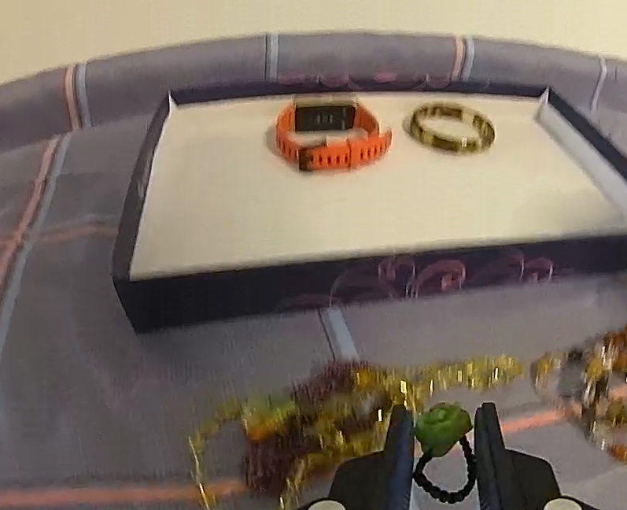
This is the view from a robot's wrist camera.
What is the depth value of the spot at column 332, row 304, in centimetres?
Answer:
20.9 centimetres
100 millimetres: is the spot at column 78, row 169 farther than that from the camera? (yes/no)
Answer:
Yes
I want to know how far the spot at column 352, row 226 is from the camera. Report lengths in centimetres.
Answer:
25.0 centimetres
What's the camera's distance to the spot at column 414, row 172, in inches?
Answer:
11.4 inches
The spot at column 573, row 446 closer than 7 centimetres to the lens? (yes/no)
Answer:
No
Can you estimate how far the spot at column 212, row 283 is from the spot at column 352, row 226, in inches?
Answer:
3.5 inches
